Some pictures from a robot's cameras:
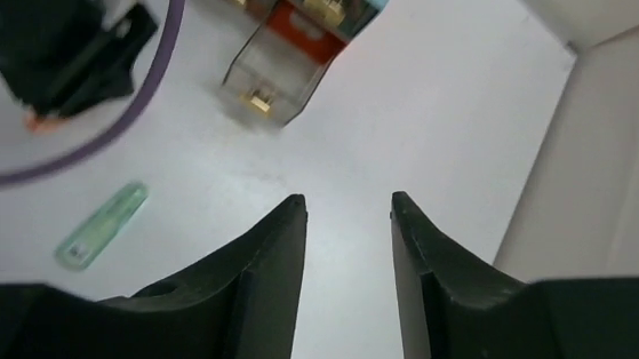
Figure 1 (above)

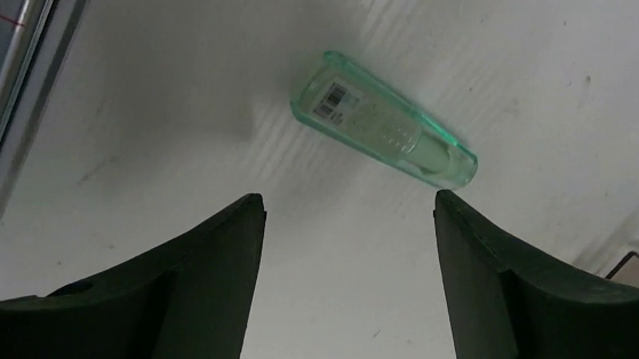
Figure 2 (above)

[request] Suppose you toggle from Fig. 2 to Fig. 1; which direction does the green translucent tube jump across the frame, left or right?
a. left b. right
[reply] a. left
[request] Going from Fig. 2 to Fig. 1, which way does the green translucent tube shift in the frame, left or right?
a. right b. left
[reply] b. left
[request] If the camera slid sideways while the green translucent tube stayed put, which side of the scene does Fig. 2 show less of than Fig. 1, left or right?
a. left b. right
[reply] b. right
